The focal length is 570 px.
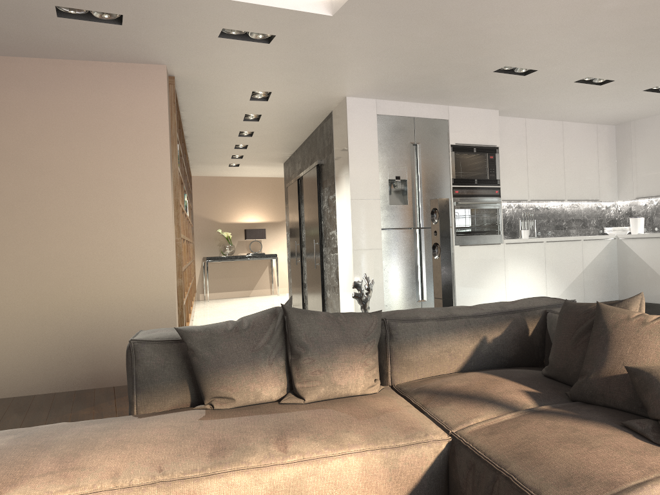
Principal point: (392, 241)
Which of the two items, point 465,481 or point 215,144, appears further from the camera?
point 215,144

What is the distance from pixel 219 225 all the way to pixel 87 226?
7.38 m

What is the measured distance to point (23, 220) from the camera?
13.7 ft

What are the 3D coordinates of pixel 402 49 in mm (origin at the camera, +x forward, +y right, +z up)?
(4346, 79, 1476)

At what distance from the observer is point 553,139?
23.8 ft

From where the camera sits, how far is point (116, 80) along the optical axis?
4391mm

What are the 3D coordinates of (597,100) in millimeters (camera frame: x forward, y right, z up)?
(6256, 2269, 1563)

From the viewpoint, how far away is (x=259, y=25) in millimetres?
3769

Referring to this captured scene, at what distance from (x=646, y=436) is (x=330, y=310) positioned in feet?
17.6

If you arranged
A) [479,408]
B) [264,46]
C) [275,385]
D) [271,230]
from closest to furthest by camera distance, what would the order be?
[479,408]
[275,385]
[264,46]
[271,230]

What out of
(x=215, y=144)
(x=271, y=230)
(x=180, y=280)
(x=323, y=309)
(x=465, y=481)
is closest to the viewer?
(x=465, y=481)

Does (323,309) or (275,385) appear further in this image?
(323,309)

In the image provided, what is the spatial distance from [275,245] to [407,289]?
671 cm

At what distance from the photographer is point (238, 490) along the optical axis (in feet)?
5.44

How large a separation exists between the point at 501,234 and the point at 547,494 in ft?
17.3

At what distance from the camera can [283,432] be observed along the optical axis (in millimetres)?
1873

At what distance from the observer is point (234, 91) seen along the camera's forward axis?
533 centimetres

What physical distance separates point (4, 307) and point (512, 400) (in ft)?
12.7

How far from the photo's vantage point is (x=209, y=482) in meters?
1.64

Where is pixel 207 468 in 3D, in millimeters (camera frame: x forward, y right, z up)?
(1662, -542, -664)

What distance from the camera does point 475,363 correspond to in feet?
8.65

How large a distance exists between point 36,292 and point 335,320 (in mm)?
3048

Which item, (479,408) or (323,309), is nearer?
(479,408)
